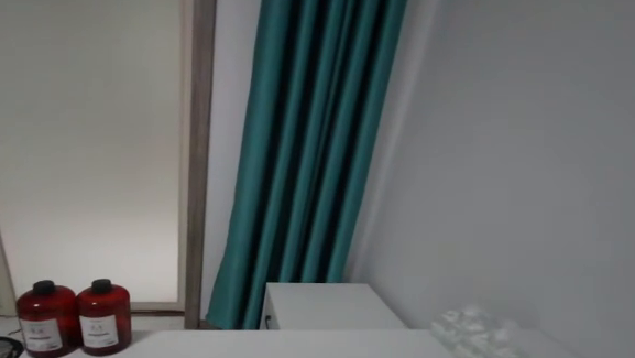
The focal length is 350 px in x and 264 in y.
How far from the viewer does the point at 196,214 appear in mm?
1291

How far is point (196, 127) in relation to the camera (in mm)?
1198

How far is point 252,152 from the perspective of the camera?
3.753 feet

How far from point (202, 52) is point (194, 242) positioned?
0.895 metres

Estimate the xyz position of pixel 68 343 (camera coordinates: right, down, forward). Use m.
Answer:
(-0.370, 0.324, 0.423)

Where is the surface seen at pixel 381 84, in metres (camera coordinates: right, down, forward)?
(0.180, -0.368, 1.156)

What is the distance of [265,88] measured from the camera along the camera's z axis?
1.083 metres

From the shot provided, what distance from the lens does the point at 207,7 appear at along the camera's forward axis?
1.088m

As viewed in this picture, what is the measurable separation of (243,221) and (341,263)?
0.463m

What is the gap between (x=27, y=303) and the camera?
1.321 ft

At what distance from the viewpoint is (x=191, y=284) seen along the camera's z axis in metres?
1.375

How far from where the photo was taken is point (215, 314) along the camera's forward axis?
136.7 centimetres

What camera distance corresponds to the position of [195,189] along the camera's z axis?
1.257 meters

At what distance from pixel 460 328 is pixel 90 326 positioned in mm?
610

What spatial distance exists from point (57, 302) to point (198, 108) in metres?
0.928

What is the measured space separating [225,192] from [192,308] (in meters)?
0.748

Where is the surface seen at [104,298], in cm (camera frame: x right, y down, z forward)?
(-30.7, 22.7, 43.0)
